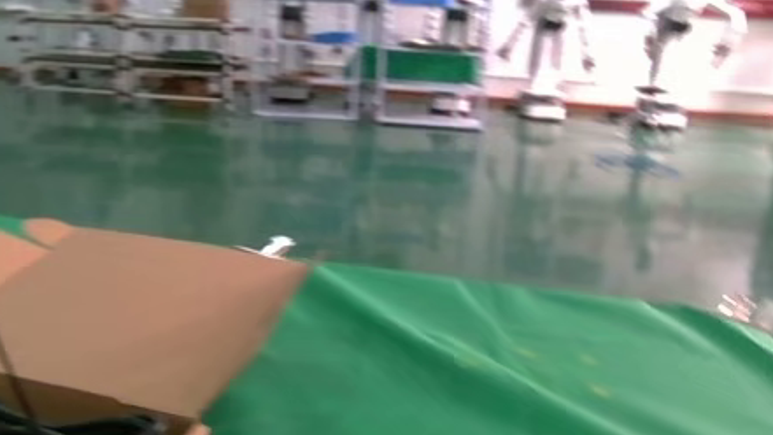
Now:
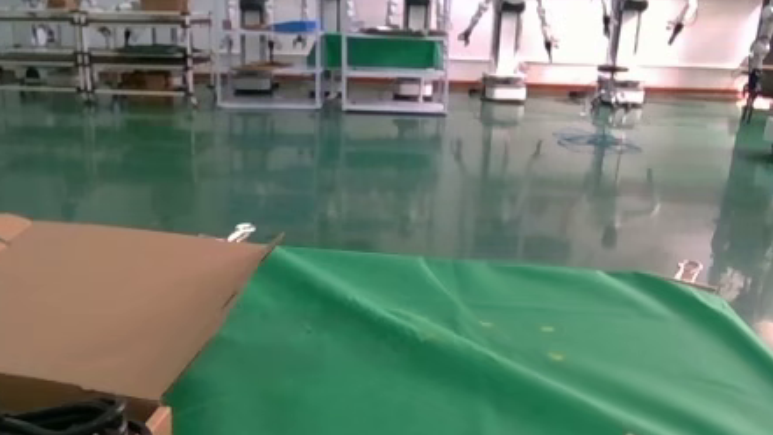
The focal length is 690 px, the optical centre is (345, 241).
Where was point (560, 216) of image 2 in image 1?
[593, 238]
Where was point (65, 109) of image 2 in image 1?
[104, 111]
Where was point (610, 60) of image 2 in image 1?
[650, 82]
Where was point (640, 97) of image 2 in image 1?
[680, 120]
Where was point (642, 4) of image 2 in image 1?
[685, 26]
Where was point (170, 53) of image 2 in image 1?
[208, 59]
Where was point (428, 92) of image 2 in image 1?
[464, 107]
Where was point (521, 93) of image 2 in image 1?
[558, 112]
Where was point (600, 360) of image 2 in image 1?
[643, 396]
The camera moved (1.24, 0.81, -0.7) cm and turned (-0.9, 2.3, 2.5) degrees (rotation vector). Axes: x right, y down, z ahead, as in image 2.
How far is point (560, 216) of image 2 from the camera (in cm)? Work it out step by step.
Match in image 1: (593, 238)
Lens distortion: small
With the camera's turn undone = (593, 238) rotated by (0.9, -2.3, -2.5) degrees = (562, 217)
Shift in x = 562 − 560 = 2 px, too small to triangulate
Depth by eye ≈ 299.8 cm
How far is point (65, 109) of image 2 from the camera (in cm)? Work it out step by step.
Match in image 1: (104, 111)
Lens distortion: small
With the camera's turn undone = (104, 111) rotated by (0.9, -2.3, -2.5) degrees = (66, 109)
Shift in x = 66 − 65 = 1 px, too small to triangulate
Depth by eye ≈ 482.9 cm
